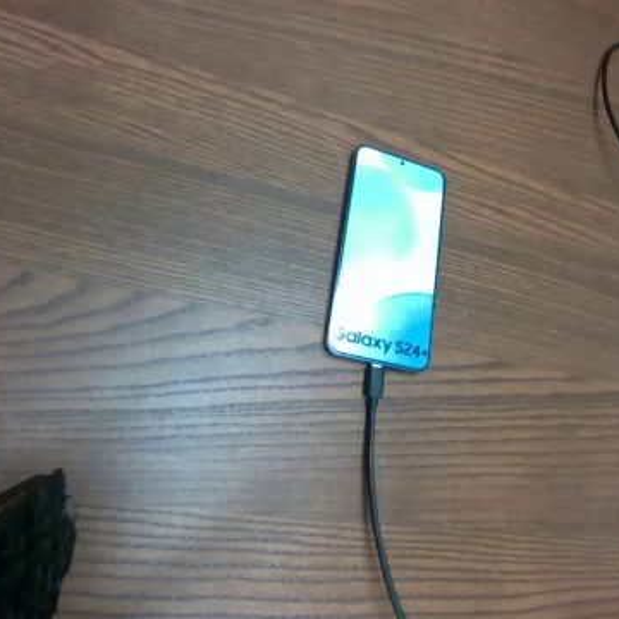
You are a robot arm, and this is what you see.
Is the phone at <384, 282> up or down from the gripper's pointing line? down
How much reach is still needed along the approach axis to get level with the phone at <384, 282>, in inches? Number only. 11.2
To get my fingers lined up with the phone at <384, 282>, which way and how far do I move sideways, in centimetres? right: 3.2
